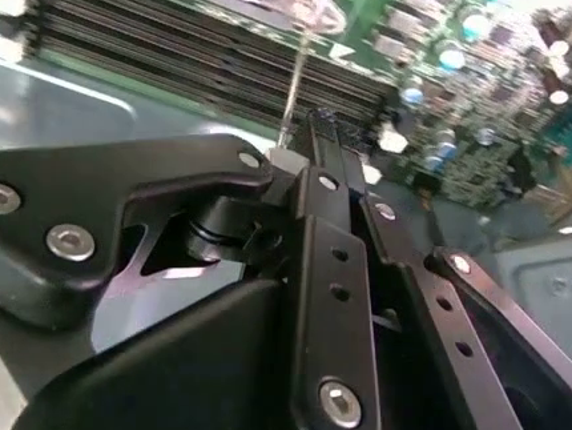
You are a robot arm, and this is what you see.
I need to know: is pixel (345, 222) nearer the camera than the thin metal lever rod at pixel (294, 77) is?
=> yes
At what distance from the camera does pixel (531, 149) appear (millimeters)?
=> approx. 223 millimeters
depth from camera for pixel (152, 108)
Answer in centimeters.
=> approx. 21.7 centimeters
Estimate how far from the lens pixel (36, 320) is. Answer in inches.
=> approx. 2.7 inches
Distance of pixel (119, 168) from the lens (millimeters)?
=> approx. 89 millimeters
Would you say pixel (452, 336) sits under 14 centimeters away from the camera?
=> yes
